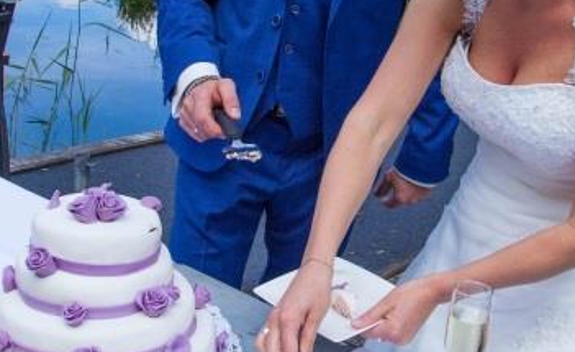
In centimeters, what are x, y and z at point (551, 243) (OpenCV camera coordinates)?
(47, 12, 138)

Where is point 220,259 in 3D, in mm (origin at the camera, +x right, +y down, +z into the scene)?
(-164, 204, 2000)

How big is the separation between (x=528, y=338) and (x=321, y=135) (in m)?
0.68

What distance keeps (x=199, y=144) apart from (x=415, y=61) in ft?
1.92

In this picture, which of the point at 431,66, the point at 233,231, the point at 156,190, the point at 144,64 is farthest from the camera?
the point at 144,64

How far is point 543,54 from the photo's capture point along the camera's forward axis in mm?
1526

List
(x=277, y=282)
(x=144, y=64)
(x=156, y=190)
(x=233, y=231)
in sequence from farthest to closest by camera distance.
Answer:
1. (x=144, y=64)
2. (x=156, y=190)
3. (x=233, y=231)
4. (x=277, y=282)

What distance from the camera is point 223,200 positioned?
1.92 meters

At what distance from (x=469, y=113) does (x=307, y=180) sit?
489 millimetres

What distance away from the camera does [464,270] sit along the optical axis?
1.39 metres

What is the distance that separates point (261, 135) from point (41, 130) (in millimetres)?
3951

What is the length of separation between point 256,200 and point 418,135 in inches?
17.0

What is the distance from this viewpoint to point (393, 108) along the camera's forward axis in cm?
158

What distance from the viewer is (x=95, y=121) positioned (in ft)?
19.1

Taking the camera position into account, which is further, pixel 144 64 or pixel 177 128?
pixel 144 64

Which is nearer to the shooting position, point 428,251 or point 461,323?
point 461,323

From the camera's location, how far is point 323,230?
1.43 meters

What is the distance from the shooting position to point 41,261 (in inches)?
42.8

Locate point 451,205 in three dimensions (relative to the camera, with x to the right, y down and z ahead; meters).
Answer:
(0.39, 0.07, 1.85)

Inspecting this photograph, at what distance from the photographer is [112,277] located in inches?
43.5

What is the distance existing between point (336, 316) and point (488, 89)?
0.58 metres

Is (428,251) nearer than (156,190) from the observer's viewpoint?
Yes

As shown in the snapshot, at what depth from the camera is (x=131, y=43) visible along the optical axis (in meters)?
7.96
